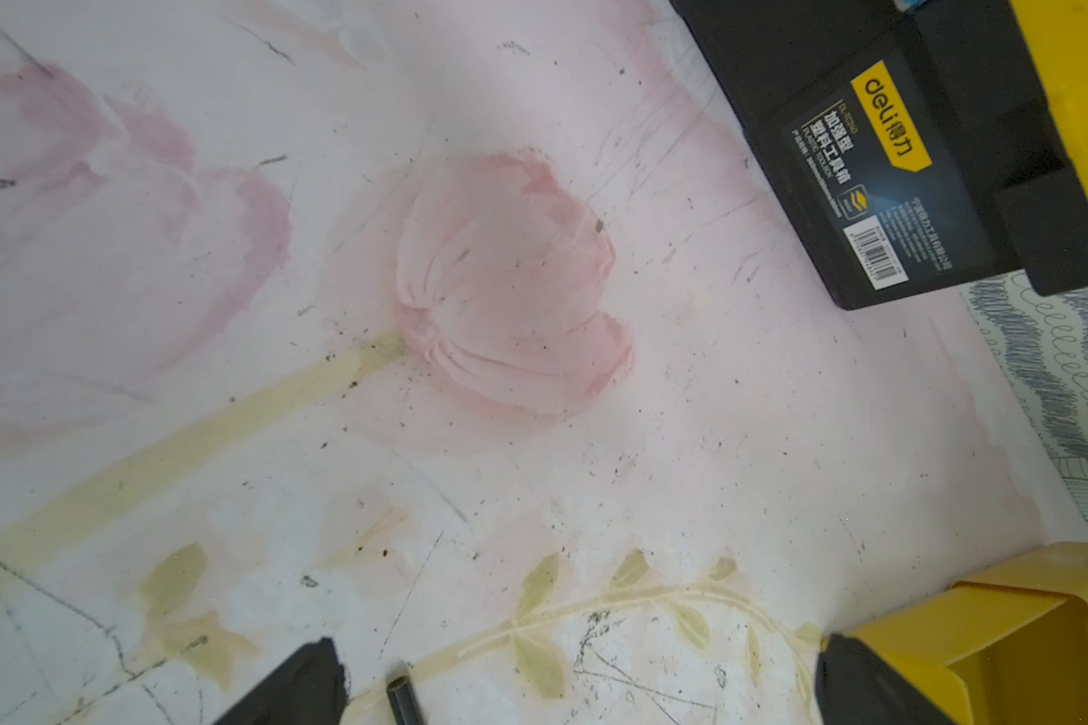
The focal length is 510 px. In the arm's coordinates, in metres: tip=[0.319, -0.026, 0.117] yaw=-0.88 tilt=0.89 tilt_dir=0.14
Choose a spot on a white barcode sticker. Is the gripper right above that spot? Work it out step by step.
White barcode sticker: at (866, 234)
Spot straight below the gripper: (424, 604)
Error right in the picture ≈ 0.226 m
Error up in the picture ≈ 0.176 m
Picture right, in the arm's axes = (cos(yaw), sin(yaw)) = (cos(-0.88), sin(-0.88)) = (0.637, -0.771)
Picture up, in the arm's axes = (-sin(yaw), cos(yaw)) = (0.771, 0.637)
Move = error right × picture right + error up × picture up = 0.226 × (0.637, -0.771) + 0.176 × (0.771, 0.637) = (0.280, -0.062) m
New position = tip + move = (0.319, -0.026) + (0.280, -0.062) = (0.599, -0.088) m
Length of the move = √(0.280² + (-0.062)²) = 0.287 m
Lined up (within 0.02 m)? 0.287 ≥ 0.02, so no
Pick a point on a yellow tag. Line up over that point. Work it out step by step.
Yellow tag: at (876, 92)
Spot straight below the gripper: (424, 604)
Error right in the picture ≈ 0.180 m
Error up in the picture ≈ 0.217 m
Picture right, in the arm's axes = (cos(yaw), sin(yaw)) = (cos(-0.88), sin(-0.88)) = (0.637, -0.771)
Picture up, in the arm's axes = (-sin(yaw), cos(yaw)) = (0.771, 0.637)
Move = error right × picture right + error up × picture up = 0.180 × (0.637, -0.771) + 0.217 × (0.771, 0.637) = (0.282, -0.001) m
New position = tip + move = (0.319, -0.026) + (0.282, -0.001) = (0.601, -0.027) m
Length of the move = √(0.282² + (-0.001)²) = 0.282 m
Lined up to begin with (within 0.02 m)? 0.282 ≥ 0.02, so no
